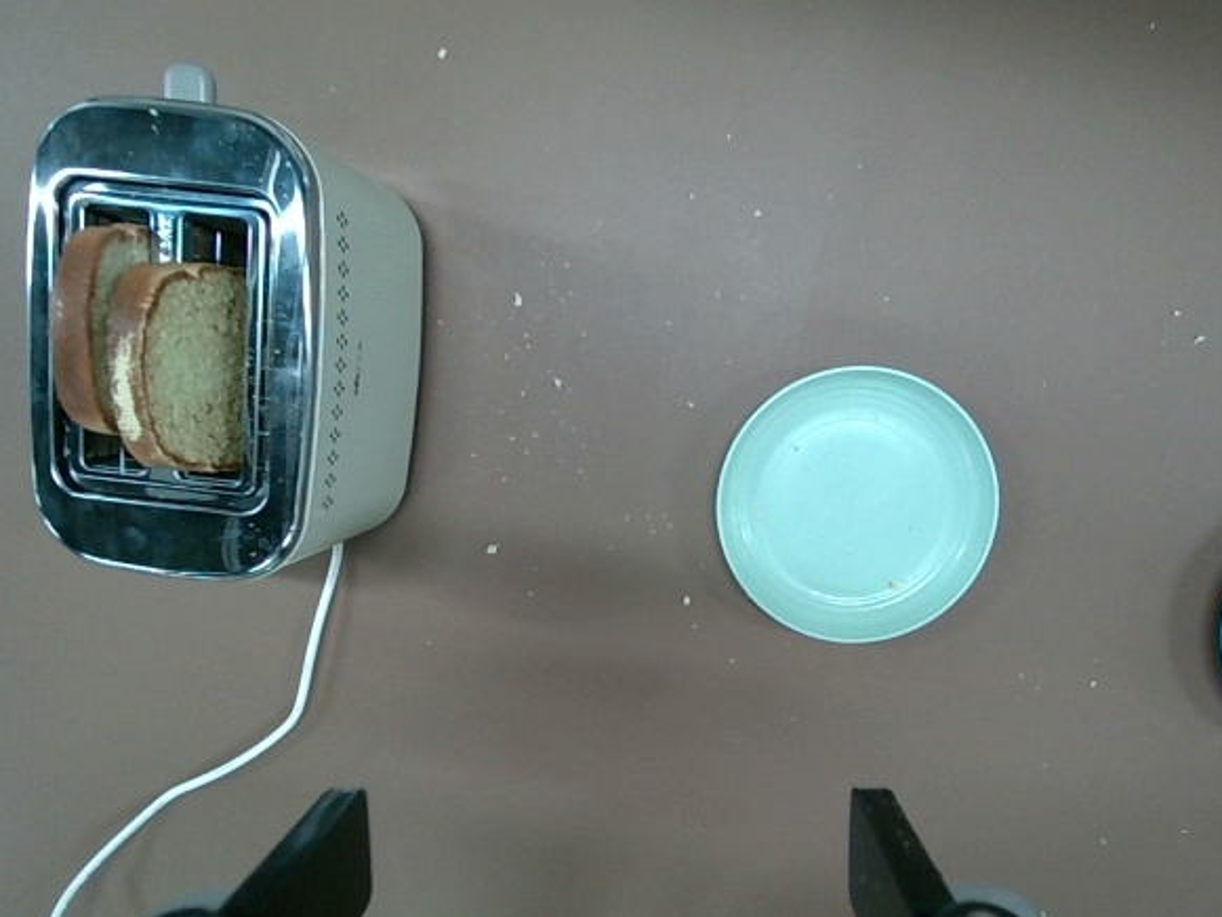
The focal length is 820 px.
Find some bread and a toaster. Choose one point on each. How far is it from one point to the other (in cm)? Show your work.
Bread: pixel (177, 314), depth ≈ 39.5 cm
Toaster: pixel (228, 192), depth ≈ 41.0 cm
Difference across the image ≈ 6.7 cm
Depth difference = 41.0 − 39.5 = 1.5 cm
Distance = √(difference across the image² + depth difference²) = √(6.7² + 1.5²) = 6.9 cm
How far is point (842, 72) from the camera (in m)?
0.554
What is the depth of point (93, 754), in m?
0.655
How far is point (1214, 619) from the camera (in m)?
0.595
